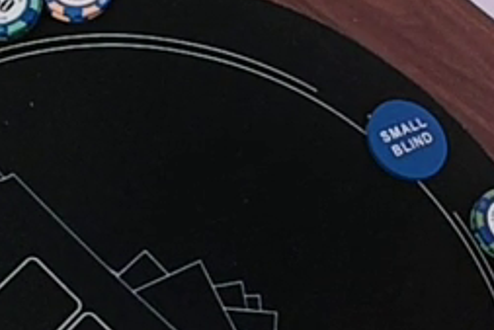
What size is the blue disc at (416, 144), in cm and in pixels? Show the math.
True size ≈ 4.7 cm
Opposite edges: (370, 122), (445, 159)
Size in pixels = √((445 − 370)² + (159 − 122)²) = 84 px
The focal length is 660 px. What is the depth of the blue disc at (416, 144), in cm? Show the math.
Distance = focal length × true size / size in pixels = 660 × 4.7 / 84 = 36.9 cm
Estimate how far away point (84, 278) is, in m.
0.277
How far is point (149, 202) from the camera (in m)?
0.302
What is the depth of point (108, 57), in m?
0.322
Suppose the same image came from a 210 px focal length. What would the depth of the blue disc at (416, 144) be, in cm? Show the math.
Distance = focal length × true size / size in pixels = 210 × 4.7 / 84 = 11.8 cm
